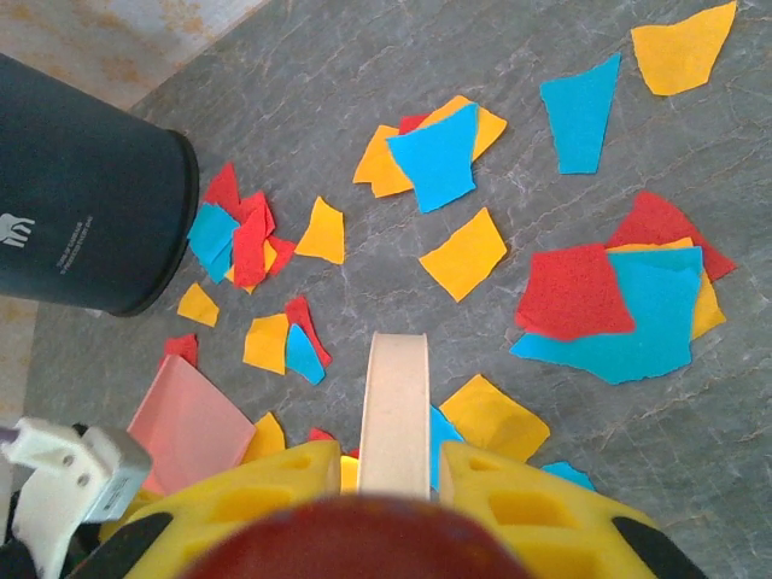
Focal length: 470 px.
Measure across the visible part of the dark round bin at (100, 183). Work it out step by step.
Real span ≈ 21.3 cm
Opposite edges: (98, 101), (98, 309)
Span in pixels = 309 - 101 = 208 px
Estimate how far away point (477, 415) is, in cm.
28.5
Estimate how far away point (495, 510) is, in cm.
7.2
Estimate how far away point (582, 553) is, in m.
0.061
